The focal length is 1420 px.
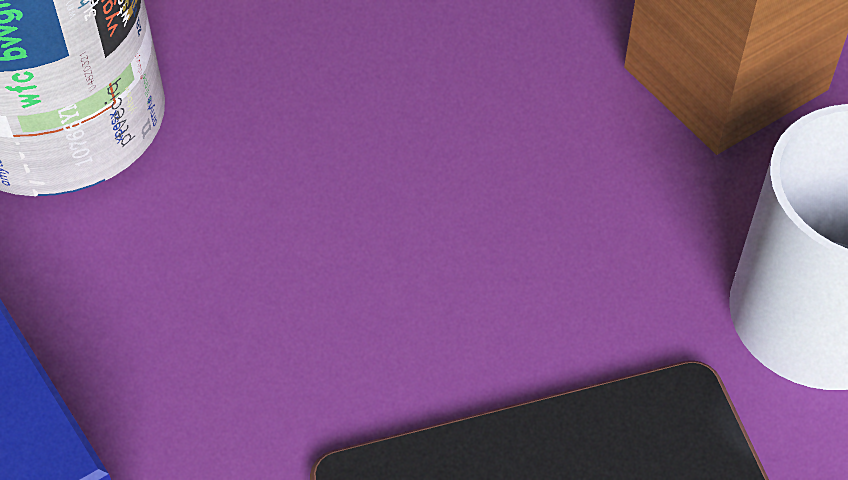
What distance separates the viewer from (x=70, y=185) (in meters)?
0.541

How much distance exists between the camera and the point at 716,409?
1.593 ft

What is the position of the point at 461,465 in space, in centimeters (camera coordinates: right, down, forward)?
(1.3, 7.5, 47.3)

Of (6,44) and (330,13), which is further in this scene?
(330,13)

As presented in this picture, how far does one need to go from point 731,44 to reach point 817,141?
5.5 centimetres

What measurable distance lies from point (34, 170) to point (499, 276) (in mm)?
179

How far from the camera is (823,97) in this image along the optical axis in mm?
581

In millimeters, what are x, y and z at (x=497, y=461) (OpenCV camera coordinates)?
(25, 74, 474)

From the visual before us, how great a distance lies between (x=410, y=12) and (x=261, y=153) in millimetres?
98

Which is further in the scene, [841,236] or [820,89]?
[820,89]

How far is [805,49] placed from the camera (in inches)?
21.35

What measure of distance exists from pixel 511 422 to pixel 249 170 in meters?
0.153

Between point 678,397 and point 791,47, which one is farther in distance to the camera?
point 791,47

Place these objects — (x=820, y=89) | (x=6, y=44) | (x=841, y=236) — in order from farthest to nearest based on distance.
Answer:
(x=820, y=89), (x=841, y=236), (x=6, y=44)

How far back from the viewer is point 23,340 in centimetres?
44.2

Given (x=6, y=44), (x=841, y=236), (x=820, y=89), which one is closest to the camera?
(x=6, y=44)

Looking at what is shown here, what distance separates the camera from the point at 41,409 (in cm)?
42.6

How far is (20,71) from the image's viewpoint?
48.8 centimetres

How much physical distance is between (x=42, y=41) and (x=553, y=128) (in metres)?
0.204

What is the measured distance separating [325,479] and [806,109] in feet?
0.835

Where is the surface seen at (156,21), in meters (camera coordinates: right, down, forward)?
(-0.115, -0.094, 0.607)

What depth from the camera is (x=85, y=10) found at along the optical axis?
0.483 metres

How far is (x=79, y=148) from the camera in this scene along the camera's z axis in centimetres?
52.7
